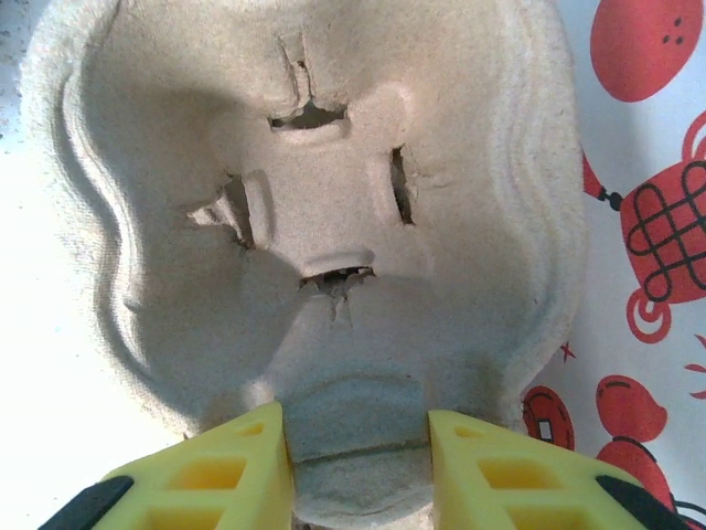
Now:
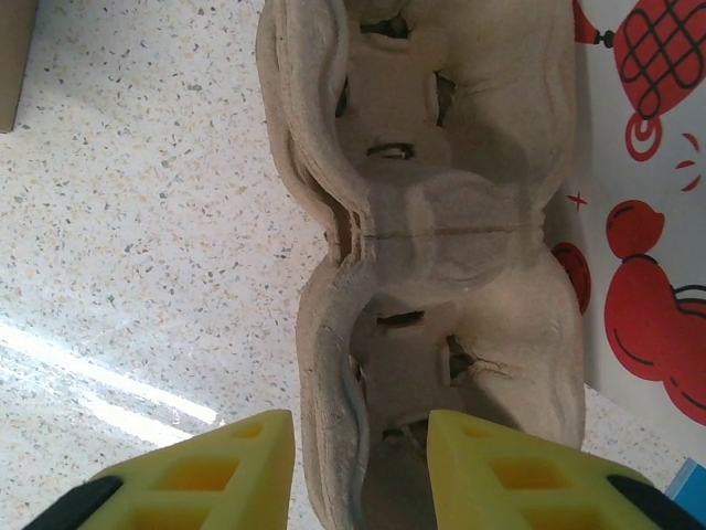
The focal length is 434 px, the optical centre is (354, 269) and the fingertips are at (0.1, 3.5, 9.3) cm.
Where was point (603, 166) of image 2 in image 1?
[598, 327]
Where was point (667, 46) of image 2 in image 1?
[684, 236]
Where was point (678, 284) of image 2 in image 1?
[680, 497]
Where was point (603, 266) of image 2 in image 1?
[590, 433]
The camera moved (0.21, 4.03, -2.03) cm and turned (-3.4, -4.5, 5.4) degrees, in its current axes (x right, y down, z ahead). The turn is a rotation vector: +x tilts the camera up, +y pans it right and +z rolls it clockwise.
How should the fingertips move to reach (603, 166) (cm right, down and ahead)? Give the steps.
In image 1: (598, 327)
Lens distortion: small
With the camera's turn undone = (598, 327) rotated by (3.4, 4.5, -5.4) degrees = (647, 277)
Parallax in y = 277 - 166 = 111 px
Pixels from centre = 277 - 269 = 8 px
Depth = (focal length × move down - pixels from centre × move ahead) / parallax = (434 × 4.03 - 8 × (-2.03)) / 111 = (1749.02 - (-16.24)) / 111 = 1765.26 / 111 = 15.9 cm
Right of the camera ≈ 9.3 cm
Down from the camera ≈ -3.8 cm
Offset = (right, down, depth) - fingertips = (9.3, -3.8, 15.9) - (0.1, 3.5, 9.3) = (9.2, -7.3, 6.6) cm
Would closing now pinch that exact spot? no
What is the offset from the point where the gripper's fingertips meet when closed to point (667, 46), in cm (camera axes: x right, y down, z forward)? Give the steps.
In image 1: (684, 236)
Lens distortion: small
With the camera's turn undone = (684, 236) rotated by (3.4, 4.5, -5.4) degrees = (738, 172)
Parallax in y = 172 - 46 = 126 px
Pixels from centre = 172 - 269 = -97 px
Depth = (focal length × move down - pixels from centre × move ahead) / parallax = (434 × 4.03 - (-97) × (-2.03)) / 126 = (1749.02 - 196.91) / 126 = 1552.11 / 126 = 12.3 cm
Right of the camera ≈ 9.0 cm
Down from the camera ≈ -6.4 cm
Offset = (right, down, depth) - fingertips = (9.0, -6.4, 12.3) - (0.1, 3.5, 9.3) = (8.9, -9.9, 3.0) cm
Would closing now pinch that exact spot? no
